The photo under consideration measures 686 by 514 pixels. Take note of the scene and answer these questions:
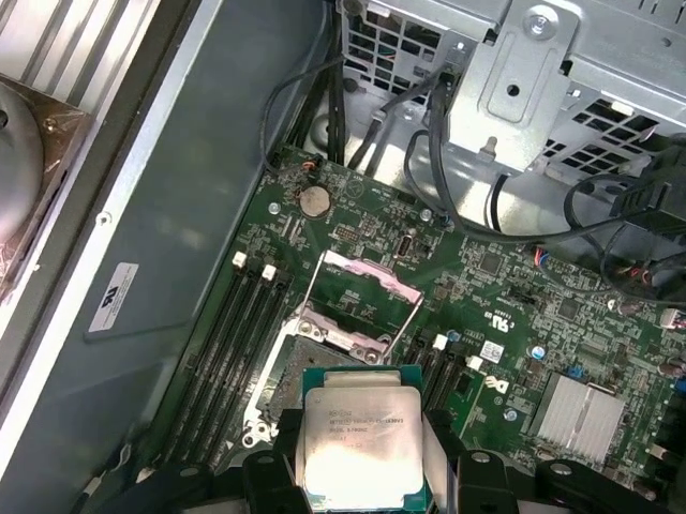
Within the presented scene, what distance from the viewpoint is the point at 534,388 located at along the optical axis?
0.27 m

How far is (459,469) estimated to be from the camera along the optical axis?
105 millimetres

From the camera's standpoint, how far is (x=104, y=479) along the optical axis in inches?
9.56

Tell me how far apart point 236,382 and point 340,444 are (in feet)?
0.45

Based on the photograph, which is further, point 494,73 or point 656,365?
point 656,365

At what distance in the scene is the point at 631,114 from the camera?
0.21 m

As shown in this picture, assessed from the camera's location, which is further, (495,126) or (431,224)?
(431,224)

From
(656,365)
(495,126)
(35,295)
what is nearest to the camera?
(35,295)

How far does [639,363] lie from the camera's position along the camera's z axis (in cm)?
27.3

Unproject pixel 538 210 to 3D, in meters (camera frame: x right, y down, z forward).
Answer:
(0.138, -0.036, 0.296)

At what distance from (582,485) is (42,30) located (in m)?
0.43

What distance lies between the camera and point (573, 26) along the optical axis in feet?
0.67

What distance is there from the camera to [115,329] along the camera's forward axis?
0.608ft

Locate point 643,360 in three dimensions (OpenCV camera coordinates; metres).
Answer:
(0.197, 0.064, 0.274)

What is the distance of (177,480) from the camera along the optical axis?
0.332 ft

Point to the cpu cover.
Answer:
(371, 272)

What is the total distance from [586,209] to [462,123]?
150 millimetres

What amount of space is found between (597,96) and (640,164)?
6.8cm
